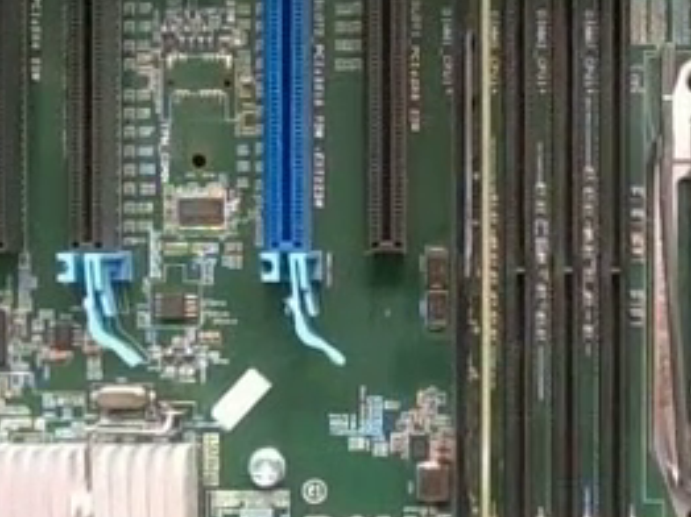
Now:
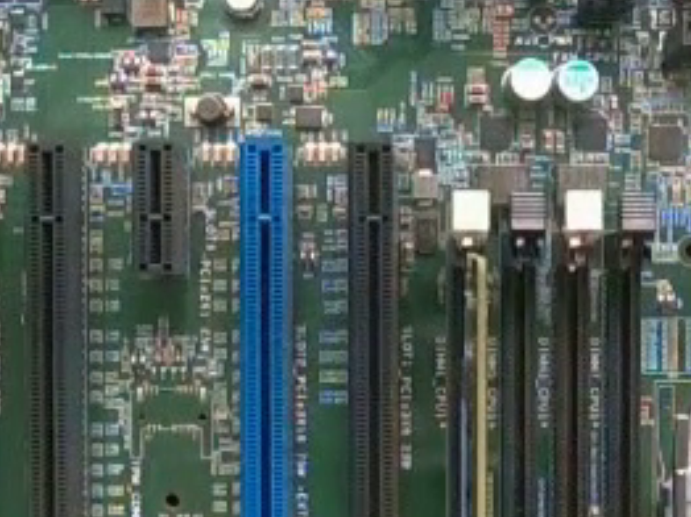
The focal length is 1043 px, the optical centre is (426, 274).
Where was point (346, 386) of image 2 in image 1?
[360, 52]
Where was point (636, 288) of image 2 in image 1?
out of view
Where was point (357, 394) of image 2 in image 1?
[371, 53]
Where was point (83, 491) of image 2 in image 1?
[116, 150]
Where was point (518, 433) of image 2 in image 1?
[518, 94]
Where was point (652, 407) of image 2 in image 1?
[642, 76]
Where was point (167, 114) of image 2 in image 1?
out of view
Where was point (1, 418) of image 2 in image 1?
[41, 84]
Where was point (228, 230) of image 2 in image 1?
out of view
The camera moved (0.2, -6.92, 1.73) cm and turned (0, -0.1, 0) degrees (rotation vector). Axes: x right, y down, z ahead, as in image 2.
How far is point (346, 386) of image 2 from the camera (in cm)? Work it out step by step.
Match in image 1: (360, 52)
Lens distortion: small
Corrected for the turn = (360, 52) rotated by (0, 0.1, 0) degrees = (362, 52)
Parallax in y = 52 - 386 = -334 px
Pixels from centre = 52 - 274 = -222 px
Depth = (focal length * move down - pixels from centre * move ahead) / parallax = (1043 * (-6.92) - (-222) * 1.73) / (-334) = (-7217.56 - (-384.06)) / (-334) = -6833.5 / (-334) = 20.5 cm
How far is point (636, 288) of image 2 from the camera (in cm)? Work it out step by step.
Match in image 1: out of view, so can't triangulate
Estimated depth ~ 20.3 cm
